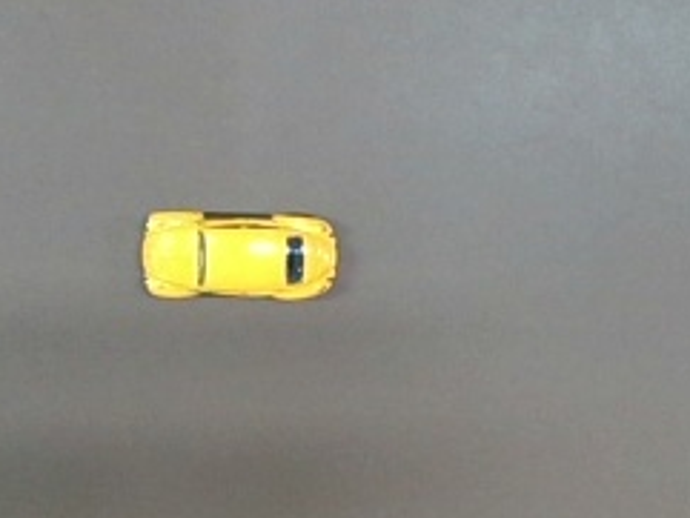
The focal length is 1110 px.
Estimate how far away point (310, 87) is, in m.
0.607
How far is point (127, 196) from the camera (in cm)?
61.3
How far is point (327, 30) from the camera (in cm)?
60.5
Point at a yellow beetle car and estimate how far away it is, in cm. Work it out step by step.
Location: (193, 256)
Endpoints: (144, 256), (336, 256)
Span in the image = 336 - 144 = 192 px
Actual span ≈ 10.1 cm
Depth = focal length × actual span / span in the image = 1110 × 10.1 / 192 = 58.4 cm
